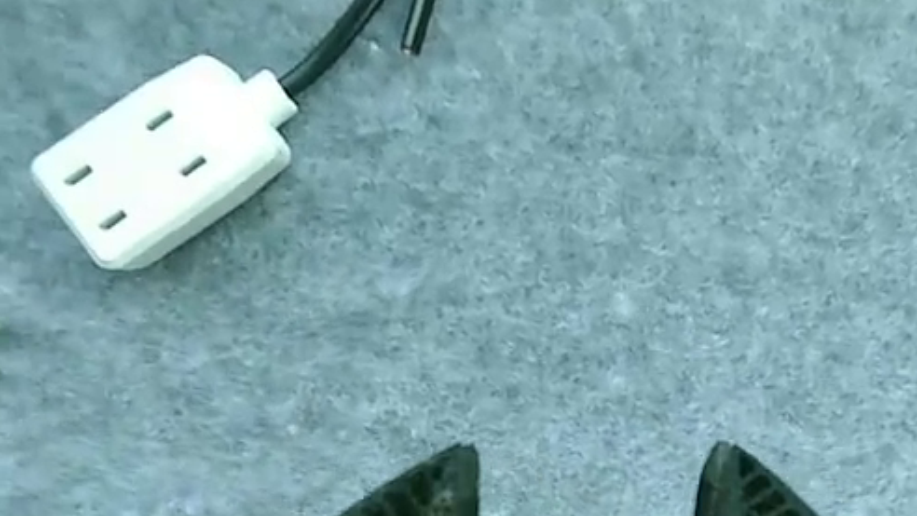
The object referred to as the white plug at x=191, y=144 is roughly 2.2 in long.
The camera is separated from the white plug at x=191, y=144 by 7.4 in.
